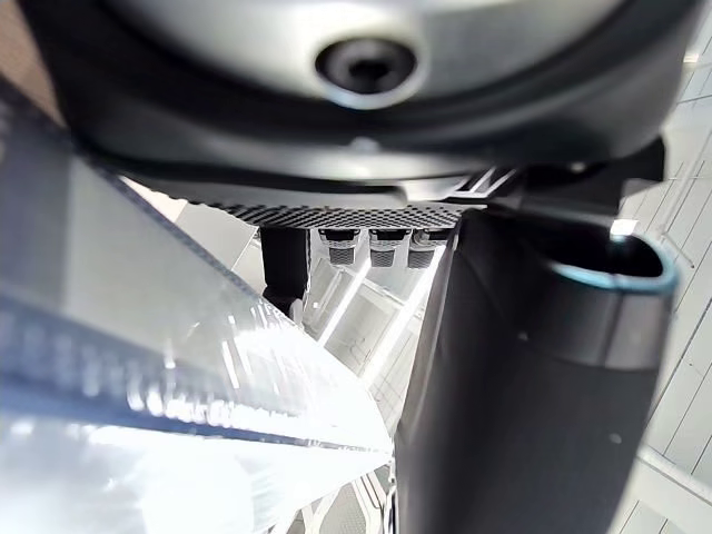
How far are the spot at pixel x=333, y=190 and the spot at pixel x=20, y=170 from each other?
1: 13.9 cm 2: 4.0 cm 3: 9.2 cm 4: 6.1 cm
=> 2
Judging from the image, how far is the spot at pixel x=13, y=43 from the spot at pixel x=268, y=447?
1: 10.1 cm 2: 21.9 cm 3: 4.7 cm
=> 1
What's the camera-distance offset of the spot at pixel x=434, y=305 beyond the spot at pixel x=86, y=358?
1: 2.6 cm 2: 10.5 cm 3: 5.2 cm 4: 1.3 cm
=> 1
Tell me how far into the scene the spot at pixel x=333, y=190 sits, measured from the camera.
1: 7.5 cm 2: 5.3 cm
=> 2
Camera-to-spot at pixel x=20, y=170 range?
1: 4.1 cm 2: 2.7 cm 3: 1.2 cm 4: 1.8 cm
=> 1
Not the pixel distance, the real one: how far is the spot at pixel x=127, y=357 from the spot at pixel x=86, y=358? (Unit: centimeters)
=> 0.5 cm
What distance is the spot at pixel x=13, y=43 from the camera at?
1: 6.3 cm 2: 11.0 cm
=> 1
